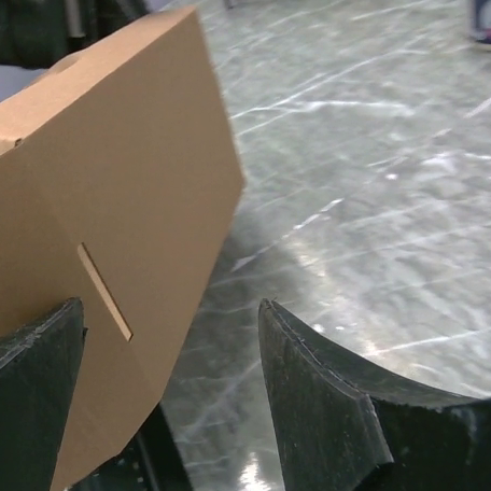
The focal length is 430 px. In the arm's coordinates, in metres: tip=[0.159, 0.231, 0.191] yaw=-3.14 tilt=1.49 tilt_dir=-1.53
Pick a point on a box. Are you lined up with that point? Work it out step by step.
Box: pixel (96, 185)
Where the gripper would land, going straight down: (295, 423)
Gap right in the image ≈ -0.019 m
Gap up in the image ≈ 0.045 m
Image right, in the arm's axes = (cos(yaw), sin(yaw)) = (cos(-3.14), sin(-3.14)) = (-1.000, -0.002)
Image up, in the arm's axes = (-sin(yaw), cos(yaw)) = (0.002, -1.000)
Move = gap right · image right + gap up · image up = -0.019 · (-1.000, -0.002) + 0.045 · (0.002, -1.000) = (0.019, -0.045) m
Goal = tip + move = (0.159, 0.231) + (0.019, -0.045) = (0.178, 0.186) m
Distance to move = √(0.019² + (-0.045)²) = 0.049 m
Lined up (within 0.02 m)? 0.049 ≥ 0.02, so no
